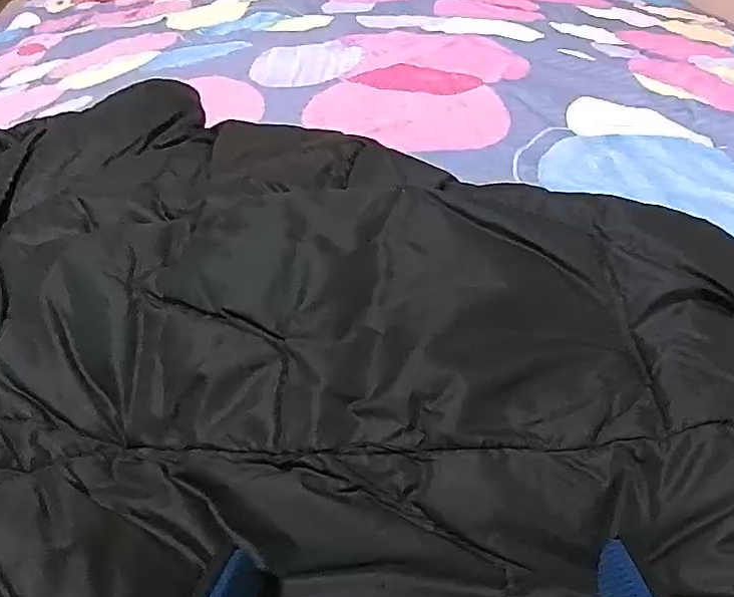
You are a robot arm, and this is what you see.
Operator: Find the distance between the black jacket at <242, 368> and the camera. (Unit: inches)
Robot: 5.7 in
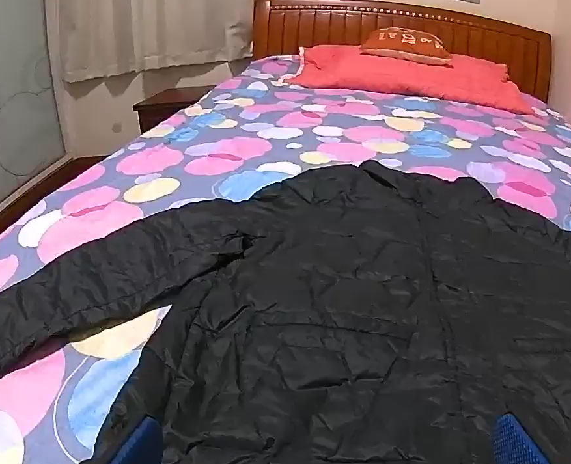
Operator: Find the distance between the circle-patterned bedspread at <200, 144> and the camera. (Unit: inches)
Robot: 34.4 in
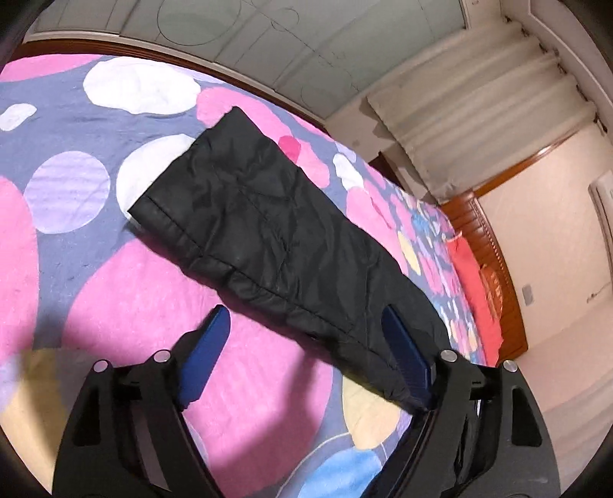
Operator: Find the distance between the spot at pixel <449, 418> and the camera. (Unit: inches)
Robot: 1.6 in
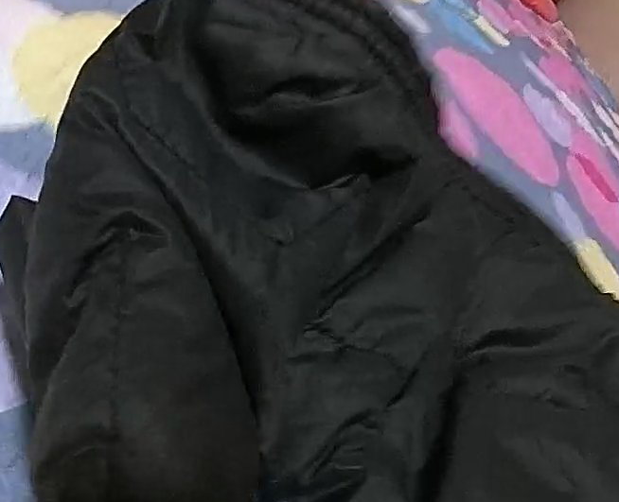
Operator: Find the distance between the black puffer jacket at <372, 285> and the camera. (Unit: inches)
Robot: 7.0 in
